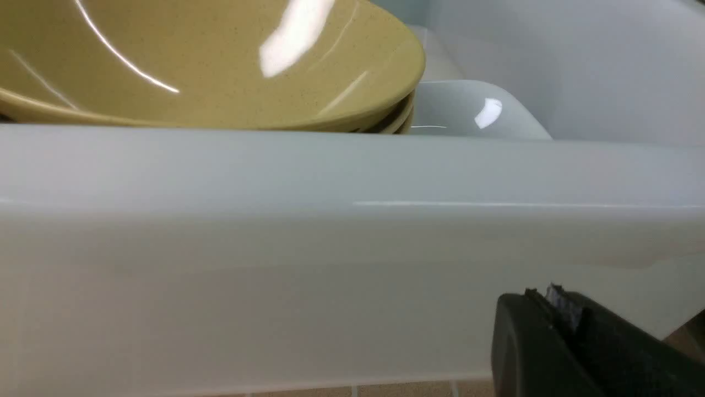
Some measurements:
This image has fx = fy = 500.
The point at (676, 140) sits 270 millimetres from the camera.
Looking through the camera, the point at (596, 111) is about 332 millimetres away.
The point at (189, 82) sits 323 millimetres from the camera.
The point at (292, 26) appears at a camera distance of 328 millimetres.
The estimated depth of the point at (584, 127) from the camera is 343 millimetres.
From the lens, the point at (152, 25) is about 314 millimetres away.
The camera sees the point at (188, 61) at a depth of 324 millimetres.
